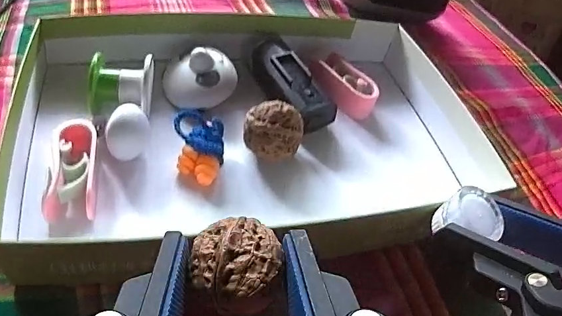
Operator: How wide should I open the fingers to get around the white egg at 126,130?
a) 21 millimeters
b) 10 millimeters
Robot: a) 21 millimeters
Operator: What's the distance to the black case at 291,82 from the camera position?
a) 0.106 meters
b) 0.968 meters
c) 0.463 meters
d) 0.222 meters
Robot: d) 0.222 meters
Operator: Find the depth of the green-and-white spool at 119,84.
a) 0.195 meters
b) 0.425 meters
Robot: a) 0.195 meters
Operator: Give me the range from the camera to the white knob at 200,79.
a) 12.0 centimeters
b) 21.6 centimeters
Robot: b) 21.6 centimeters
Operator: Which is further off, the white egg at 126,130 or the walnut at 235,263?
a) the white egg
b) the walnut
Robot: a) the white egg
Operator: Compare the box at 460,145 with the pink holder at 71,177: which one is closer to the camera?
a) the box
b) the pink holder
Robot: b) the pink holder
